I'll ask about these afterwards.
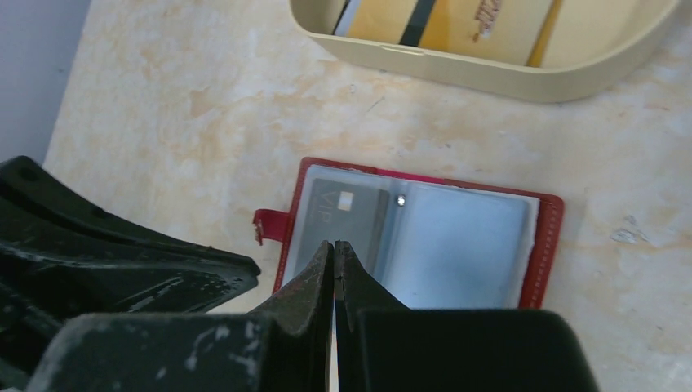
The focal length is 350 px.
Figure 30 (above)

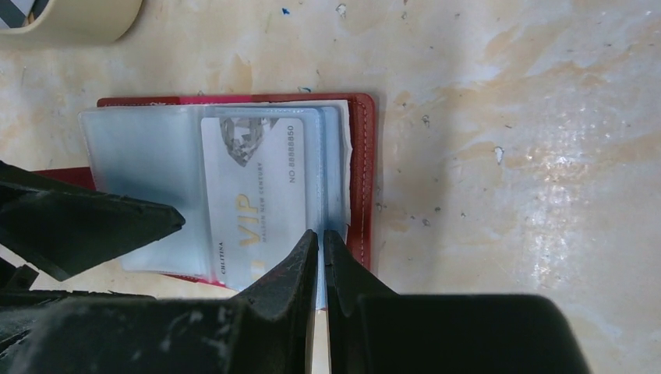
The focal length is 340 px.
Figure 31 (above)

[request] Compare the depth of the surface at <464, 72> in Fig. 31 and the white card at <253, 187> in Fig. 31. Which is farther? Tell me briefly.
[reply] the white card at <253, 187> in Fig. 31
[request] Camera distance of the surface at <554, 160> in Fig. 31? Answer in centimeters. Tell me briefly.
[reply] Depth: 12.2 cm.
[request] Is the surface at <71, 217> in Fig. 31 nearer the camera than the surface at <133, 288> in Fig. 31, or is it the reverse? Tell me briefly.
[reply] Looks like the surface at <71, 217> in Fig. 31.
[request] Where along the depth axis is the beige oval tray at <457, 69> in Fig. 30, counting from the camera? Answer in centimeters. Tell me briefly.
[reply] Somewhere near 16.3 cm.
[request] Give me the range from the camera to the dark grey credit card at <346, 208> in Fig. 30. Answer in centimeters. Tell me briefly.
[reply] 21.1 cm from the camera.
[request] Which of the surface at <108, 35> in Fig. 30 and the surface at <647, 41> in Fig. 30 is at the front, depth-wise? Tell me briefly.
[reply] It looks like the surface at <647, 41> in Fig. 30 is nearer.
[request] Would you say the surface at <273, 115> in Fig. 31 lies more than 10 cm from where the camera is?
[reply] Yes
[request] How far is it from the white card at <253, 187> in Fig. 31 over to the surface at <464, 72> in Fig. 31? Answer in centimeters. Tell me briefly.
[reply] Straight line: 10.0 cm.
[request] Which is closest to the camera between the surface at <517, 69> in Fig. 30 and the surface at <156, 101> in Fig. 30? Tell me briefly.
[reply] That's the surface at <517, 69> in Fig. 30.
